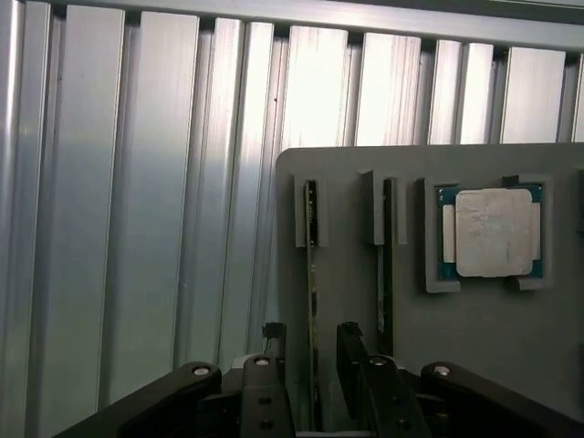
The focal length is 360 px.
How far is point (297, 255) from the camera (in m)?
0.188
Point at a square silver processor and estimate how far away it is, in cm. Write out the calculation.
Location: (495, 241)
Opposite edges: (495, 189), (495, 276)
Apparent size = 276 - 189 = 87 px
Physical size ≈ 4.3 cm
Depth = focal length * physical size / apparent size = 360 * 4.3 / 87 = 17.8 cm
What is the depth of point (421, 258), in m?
0.186
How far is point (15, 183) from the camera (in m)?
0.192
